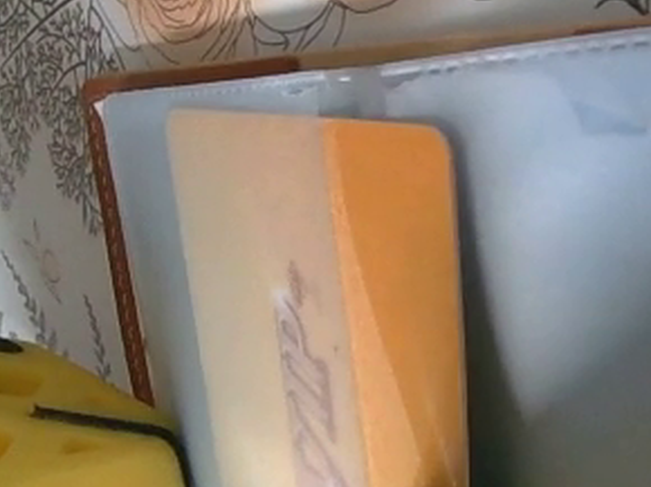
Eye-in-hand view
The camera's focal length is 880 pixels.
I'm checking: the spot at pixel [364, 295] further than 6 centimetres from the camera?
Yes
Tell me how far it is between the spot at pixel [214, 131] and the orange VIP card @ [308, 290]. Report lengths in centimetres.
Approx. 2.7 centimetres
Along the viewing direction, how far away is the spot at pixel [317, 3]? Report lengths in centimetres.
Approx. 11.0 centimetres
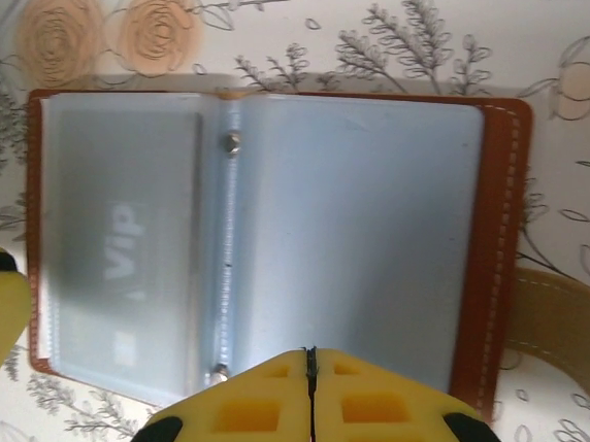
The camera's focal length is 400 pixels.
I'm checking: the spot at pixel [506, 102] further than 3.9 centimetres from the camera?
Yes
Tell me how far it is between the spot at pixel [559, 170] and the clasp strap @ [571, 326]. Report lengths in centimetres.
Approx. 3.8 centimetres
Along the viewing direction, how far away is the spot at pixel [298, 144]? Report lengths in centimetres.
Approx. 10.6 centimetres
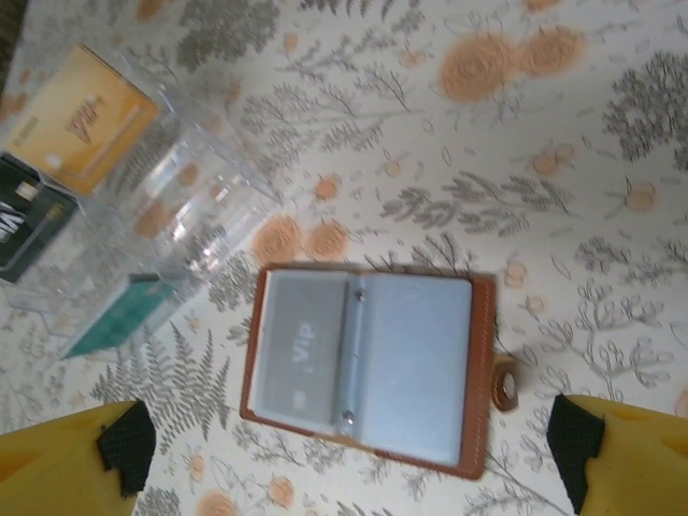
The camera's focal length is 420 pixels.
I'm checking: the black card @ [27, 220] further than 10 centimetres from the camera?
Yes
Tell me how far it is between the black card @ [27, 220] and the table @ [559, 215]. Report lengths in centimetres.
Approx. 35.1 centimetres
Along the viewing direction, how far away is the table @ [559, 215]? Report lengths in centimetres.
Approx. 21.9 centimetres
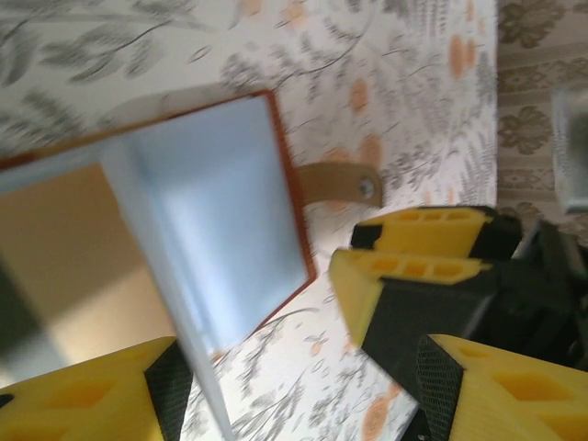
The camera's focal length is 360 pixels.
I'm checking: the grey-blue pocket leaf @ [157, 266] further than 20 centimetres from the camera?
No
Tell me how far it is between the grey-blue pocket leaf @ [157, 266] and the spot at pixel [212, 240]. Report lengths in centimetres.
Approx. 2.5 centimetres
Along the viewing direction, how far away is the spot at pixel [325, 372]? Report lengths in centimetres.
Approx. 22.7 centimetres
